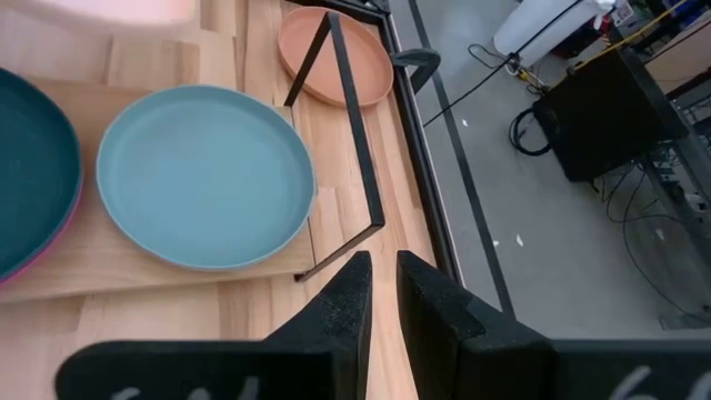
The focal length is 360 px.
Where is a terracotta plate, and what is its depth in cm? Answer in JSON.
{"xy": [369, 59], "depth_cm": 59.3}
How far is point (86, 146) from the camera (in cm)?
31.4
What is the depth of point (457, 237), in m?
1.706
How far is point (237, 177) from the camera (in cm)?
35.0
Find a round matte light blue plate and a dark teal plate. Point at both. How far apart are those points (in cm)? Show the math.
Round matte light blue plate: at (206, 179), depth ≈ 33.6 cm
Dark teal plate: at (40, 155), depth ≈ 27.4 cm
Gap across the image ≈ 10.4 cm
Depth gap = 33.6 - 27.4 = 6.2 cm
Total distance = √(gap across the image² + depth gap²) = √(10.4² + 6.2²) = 12.1 cm
